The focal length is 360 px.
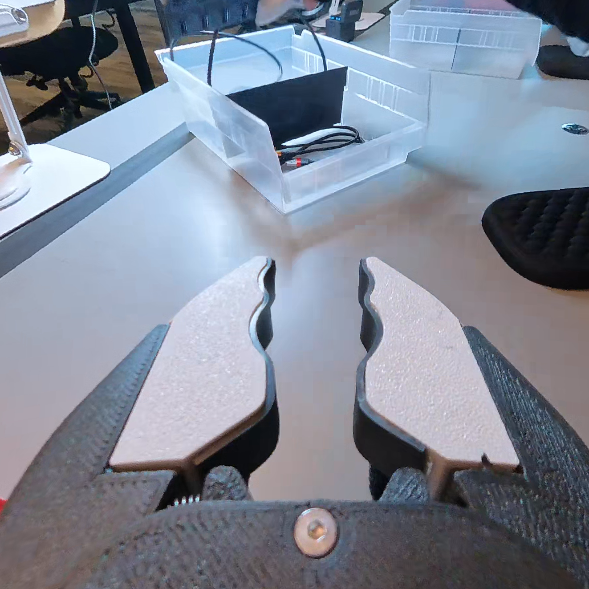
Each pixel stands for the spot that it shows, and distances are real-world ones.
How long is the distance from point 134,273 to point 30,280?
3.63 inches

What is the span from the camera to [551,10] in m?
0.305

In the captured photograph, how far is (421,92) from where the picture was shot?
39.2cm

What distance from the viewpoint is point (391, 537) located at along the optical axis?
49 millimetres

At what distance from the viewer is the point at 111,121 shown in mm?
579

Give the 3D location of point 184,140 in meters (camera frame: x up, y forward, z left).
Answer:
(0.223, 0.522, 0.154)

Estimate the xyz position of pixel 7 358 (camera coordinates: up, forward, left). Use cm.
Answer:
(-4.7, 29.0, 21.6)

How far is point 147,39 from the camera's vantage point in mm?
3521

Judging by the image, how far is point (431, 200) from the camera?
393 millimetres

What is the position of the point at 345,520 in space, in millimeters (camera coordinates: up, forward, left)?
(-32, 52, -8)

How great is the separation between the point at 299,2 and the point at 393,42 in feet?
1.577

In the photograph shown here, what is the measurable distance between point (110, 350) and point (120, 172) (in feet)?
0.927

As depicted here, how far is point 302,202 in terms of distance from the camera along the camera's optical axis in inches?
15.22

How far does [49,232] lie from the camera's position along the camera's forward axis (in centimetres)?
39.3

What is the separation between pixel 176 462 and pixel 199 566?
0.063 feet

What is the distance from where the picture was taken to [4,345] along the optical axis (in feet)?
0.978

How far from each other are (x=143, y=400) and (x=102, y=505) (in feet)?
0.066
